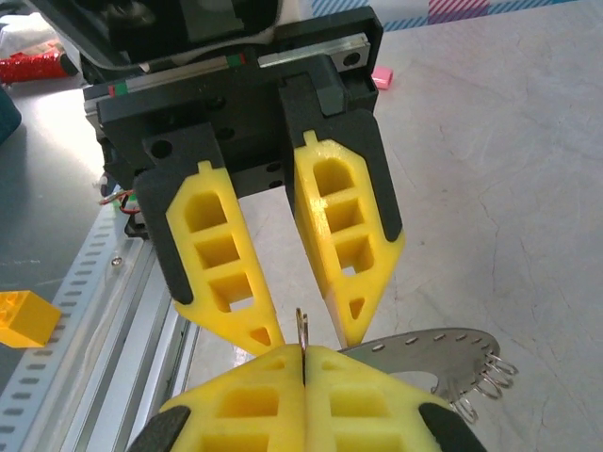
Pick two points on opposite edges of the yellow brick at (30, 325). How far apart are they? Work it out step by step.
Actual size ≈ 4.6 cm
Edge pixels: (30, 291), (30, 347)
Size in pixels = 347 - 291 = 56 px
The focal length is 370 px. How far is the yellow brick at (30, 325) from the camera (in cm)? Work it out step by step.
Distance = focal length * actual size / size in pixels = 370 * 4.6 / 56 = 30.4 cm
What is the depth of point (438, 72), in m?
0.440
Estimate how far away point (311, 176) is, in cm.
10.8
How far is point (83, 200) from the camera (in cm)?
41.6
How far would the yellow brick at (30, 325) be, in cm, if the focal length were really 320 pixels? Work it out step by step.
Distance = focal length * actual size / size in pixels = 320 * 4.6 / 56 = 26.3 cm
